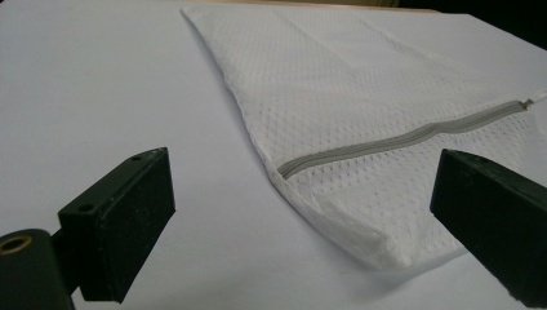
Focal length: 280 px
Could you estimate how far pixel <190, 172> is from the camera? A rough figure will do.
19 cm
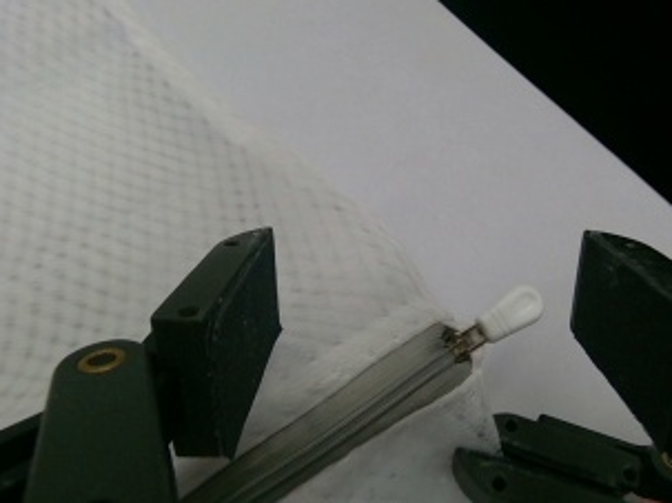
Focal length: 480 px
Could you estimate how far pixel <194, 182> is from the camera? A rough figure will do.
20 cm
